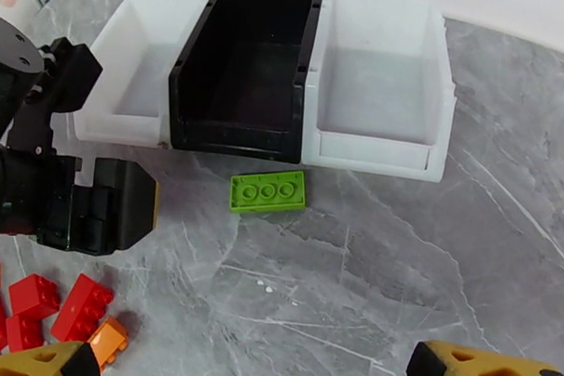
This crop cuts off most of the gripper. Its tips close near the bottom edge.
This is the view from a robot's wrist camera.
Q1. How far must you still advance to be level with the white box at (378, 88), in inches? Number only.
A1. 12.7

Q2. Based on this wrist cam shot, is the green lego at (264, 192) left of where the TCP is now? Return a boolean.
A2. false

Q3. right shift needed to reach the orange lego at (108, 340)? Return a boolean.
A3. false

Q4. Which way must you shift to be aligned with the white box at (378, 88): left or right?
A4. right

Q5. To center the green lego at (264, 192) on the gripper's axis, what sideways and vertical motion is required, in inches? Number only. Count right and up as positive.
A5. 0.5, -3.3

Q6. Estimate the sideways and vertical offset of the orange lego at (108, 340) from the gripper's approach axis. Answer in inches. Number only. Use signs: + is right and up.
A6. -4.4, -6.1

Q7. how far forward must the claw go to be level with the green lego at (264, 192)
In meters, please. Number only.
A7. 0.237

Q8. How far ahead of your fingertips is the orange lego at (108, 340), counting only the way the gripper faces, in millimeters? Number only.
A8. 126

